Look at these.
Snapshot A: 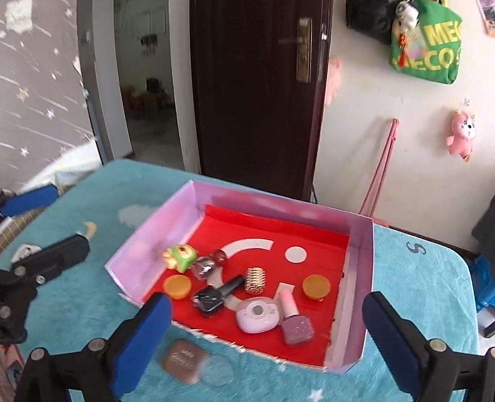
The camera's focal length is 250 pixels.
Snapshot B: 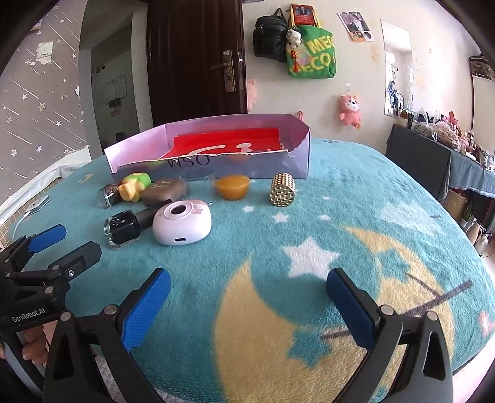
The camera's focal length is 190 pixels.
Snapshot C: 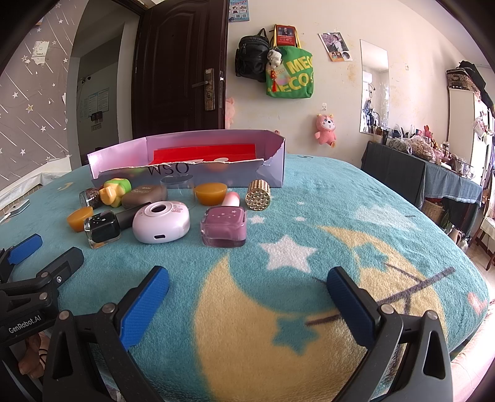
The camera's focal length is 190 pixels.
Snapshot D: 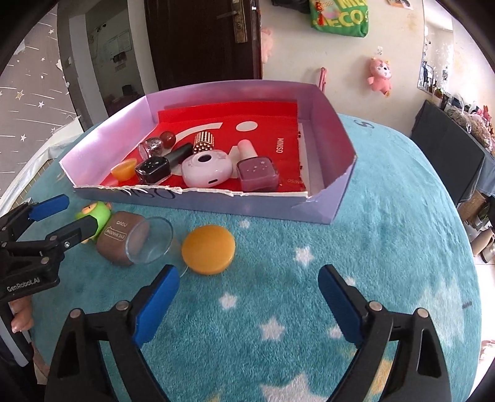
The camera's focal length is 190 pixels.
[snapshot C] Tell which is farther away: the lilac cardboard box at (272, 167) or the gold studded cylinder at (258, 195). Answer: lilac cardboard box
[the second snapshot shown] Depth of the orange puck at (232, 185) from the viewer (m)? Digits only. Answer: 0.193
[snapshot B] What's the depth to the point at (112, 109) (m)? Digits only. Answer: 3.020
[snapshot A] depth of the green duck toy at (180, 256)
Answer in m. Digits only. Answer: 0.323
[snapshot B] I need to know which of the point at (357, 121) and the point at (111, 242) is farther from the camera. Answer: point at (357, 121)
